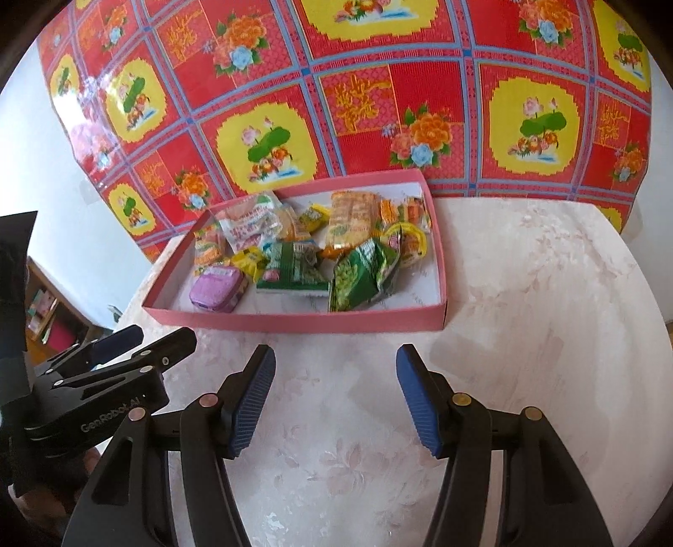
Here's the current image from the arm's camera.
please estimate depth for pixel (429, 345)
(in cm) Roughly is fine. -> Pixel (429, 345) lies at roughly 15 centimeters from the camera.
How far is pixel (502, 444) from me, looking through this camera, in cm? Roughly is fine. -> The range from the camera to pixel (502, 444) is 6 centimeters.
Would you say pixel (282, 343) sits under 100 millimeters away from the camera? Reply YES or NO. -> NO
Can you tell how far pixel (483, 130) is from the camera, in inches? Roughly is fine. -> In this image, the depth of pixel (483, 130) is roughly 7 inches.
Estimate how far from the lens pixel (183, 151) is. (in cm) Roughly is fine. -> The range from the camera to pixel (183, 151) is 25 centimeters.
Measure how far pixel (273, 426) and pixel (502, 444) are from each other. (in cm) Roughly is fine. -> From pixel (273, 426) to pixel (502, 444) it is 13 centimeters.
